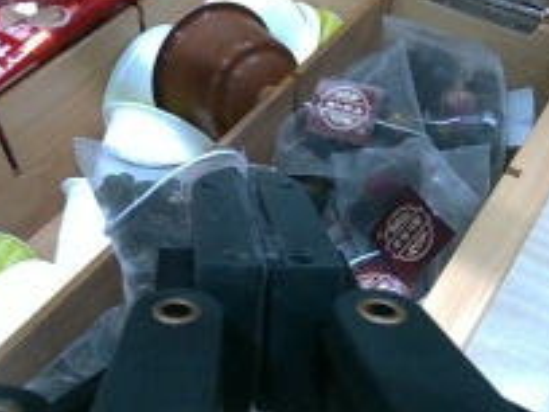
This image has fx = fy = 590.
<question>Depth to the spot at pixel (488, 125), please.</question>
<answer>around 195 millimeters</answer>
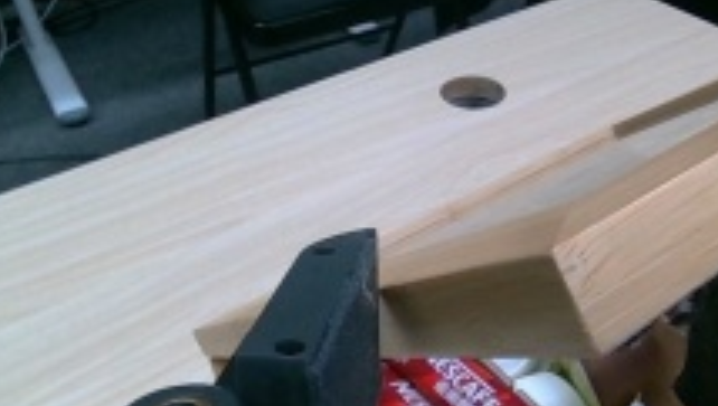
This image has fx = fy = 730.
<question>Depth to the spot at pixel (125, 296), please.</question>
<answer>around 412 millimeters</answer>
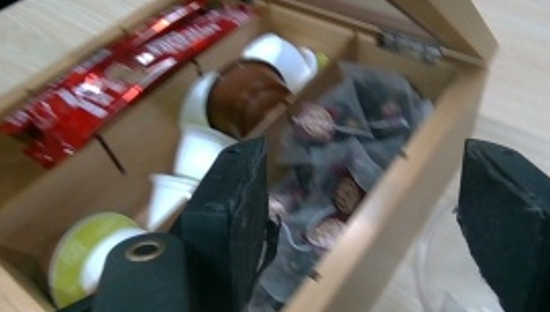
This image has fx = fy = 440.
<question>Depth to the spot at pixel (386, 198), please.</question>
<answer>around 185 millimeters</answer>
